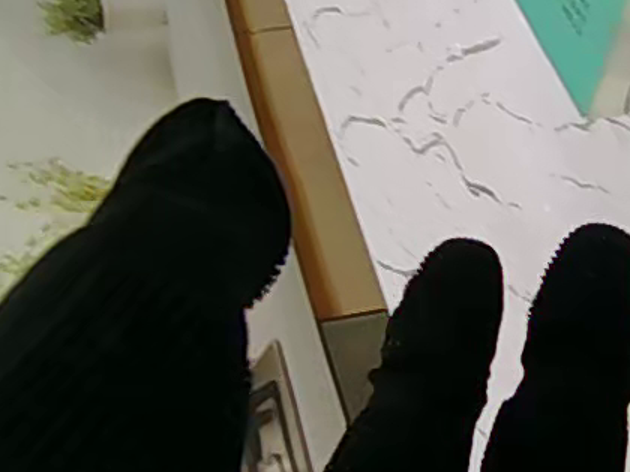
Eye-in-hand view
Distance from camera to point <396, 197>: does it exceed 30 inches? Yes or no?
no
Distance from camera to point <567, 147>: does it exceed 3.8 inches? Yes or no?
yes
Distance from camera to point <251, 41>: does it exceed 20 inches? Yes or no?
yes
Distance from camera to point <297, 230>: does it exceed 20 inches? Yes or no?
yes
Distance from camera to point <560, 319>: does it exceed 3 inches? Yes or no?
yes
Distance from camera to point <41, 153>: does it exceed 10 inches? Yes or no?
yes
